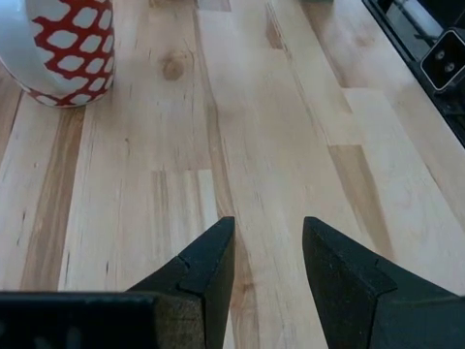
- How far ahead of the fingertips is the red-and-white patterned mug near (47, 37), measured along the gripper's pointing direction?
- 4 in
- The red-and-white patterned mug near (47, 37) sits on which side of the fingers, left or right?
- left
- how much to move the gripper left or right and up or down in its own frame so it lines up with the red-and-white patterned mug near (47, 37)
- left: 5 in and up: 3 in
